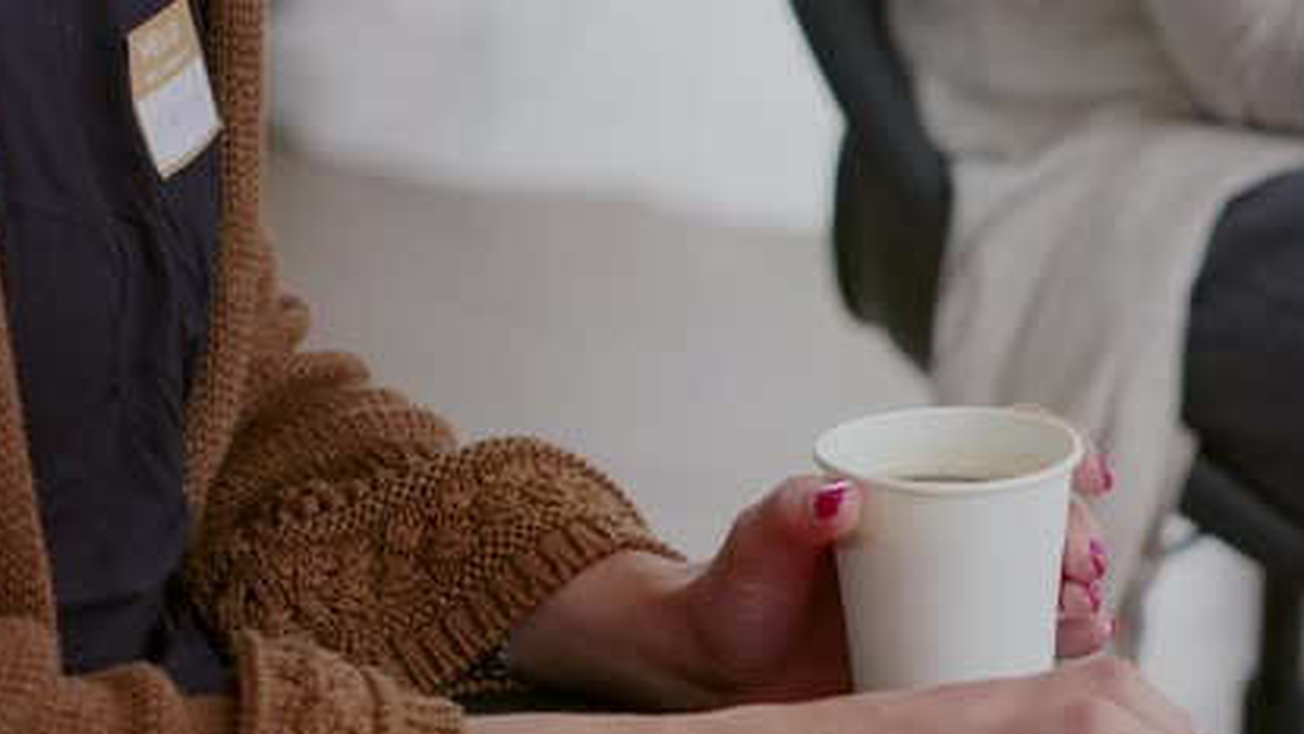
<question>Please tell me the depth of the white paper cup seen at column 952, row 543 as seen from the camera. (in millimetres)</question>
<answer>1256</answer>
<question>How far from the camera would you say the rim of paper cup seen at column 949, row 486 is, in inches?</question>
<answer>49.0</answer>
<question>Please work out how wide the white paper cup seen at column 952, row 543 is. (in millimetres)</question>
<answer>85</answer>
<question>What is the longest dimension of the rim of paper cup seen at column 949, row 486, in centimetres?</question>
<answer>8.0</answer>
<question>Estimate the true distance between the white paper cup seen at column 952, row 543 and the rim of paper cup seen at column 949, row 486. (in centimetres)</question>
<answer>2.0</answer>
